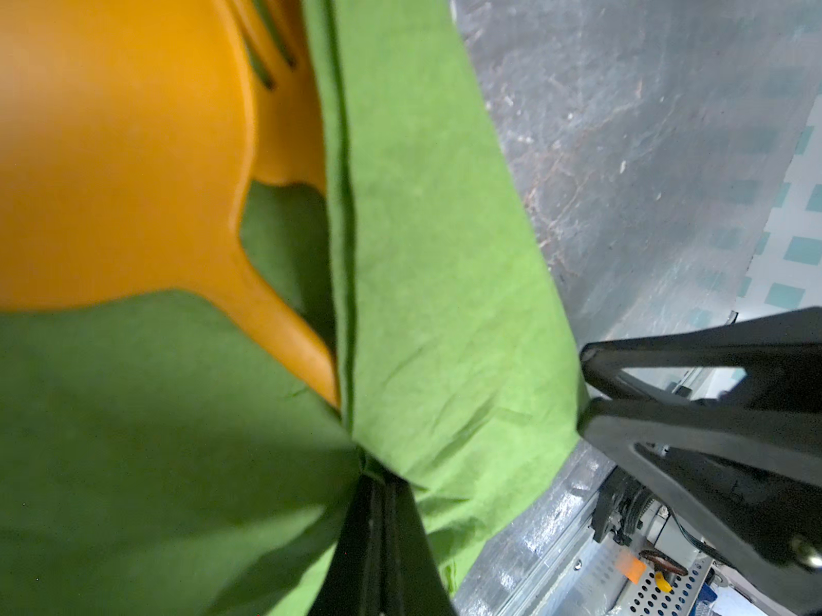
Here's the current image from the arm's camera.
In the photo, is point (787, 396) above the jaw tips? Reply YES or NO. YES
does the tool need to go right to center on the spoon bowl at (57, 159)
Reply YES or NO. NO
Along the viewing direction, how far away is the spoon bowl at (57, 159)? Roughly 42 mm
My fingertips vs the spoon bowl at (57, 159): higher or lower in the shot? Lower
